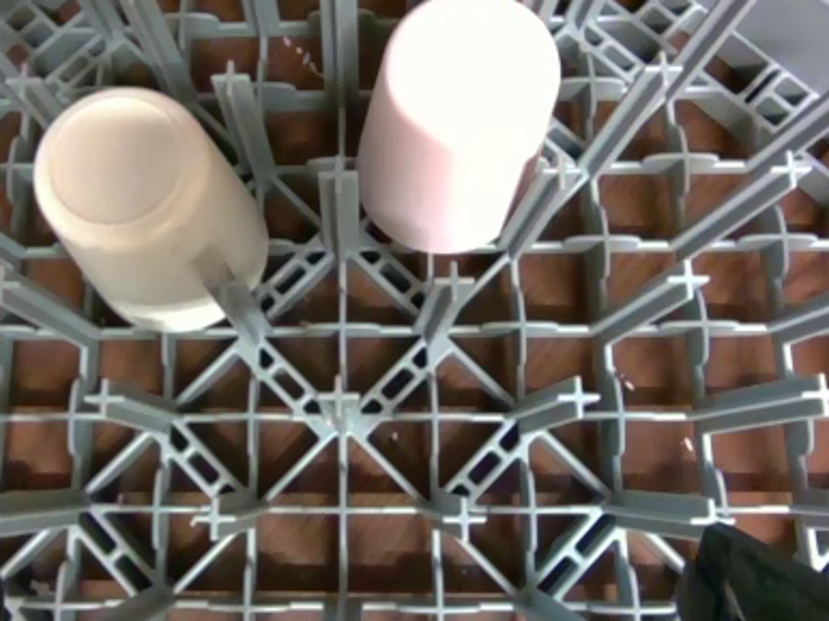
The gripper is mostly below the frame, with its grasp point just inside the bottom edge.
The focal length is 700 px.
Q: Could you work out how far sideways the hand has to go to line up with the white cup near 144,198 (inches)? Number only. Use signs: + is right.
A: -2.3
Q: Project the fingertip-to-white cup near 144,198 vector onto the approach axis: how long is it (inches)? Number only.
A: 5.7
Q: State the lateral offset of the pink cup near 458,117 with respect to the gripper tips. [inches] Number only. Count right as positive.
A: 1.5
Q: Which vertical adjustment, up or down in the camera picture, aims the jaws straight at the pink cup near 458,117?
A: up
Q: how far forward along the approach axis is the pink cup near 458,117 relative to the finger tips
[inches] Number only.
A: 6.2
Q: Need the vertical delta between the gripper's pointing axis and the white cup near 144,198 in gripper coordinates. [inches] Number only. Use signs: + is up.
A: 0.8
